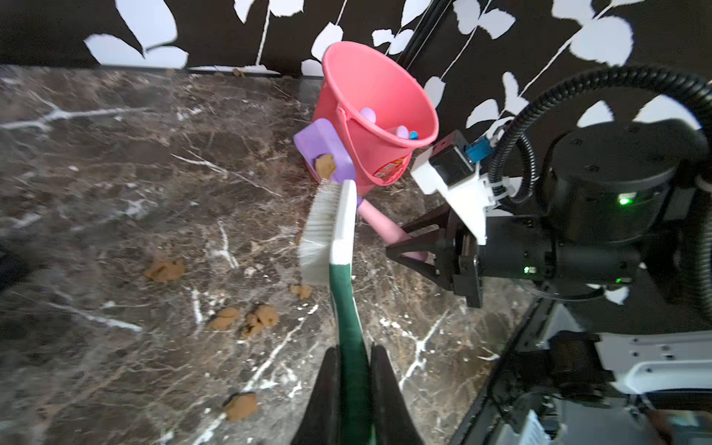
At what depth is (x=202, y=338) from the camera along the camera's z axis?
0.940 feet

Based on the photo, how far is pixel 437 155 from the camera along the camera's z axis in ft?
0.68

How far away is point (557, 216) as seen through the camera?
0.612 ft

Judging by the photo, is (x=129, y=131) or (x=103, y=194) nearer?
(x=103, y=194)

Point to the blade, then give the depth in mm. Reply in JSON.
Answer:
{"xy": [322, 142], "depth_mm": 280}

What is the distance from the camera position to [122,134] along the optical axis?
0.35 meters

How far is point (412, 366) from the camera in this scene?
1.267ft

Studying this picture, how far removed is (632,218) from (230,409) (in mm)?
372

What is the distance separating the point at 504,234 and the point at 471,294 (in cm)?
6.0

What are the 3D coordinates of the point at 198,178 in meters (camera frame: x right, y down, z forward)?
(-0.226, -0.053, 0.374)

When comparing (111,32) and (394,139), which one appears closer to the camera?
(394,139)

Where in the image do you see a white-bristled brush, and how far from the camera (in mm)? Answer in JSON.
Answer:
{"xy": [335, 231], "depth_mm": 132}

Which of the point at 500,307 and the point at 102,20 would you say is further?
the point at 500,307

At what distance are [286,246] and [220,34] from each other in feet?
1.33

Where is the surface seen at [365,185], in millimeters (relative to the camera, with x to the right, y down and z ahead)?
(25, -48, 419)

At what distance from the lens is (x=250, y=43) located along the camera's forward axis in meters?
0.52

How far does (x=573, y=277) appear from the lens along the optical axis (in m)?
0.20

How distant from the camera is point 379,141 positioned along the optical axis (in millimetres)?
341

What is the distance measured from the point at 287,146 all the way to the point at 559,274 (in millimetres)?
438
